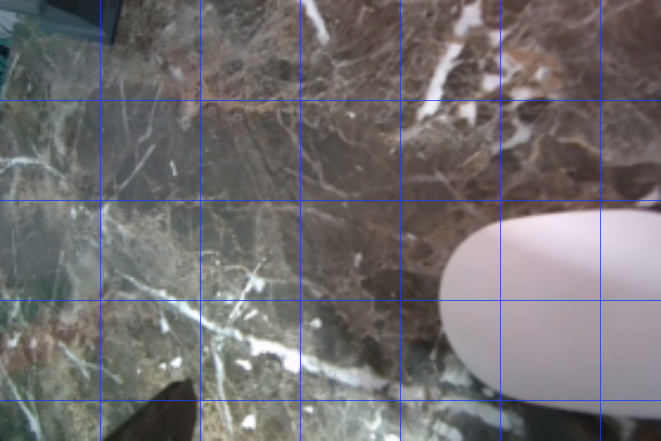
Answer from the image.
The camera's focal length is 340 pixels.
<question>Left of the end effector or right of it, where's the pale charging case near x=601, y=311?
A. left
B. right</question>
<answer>B</answer>
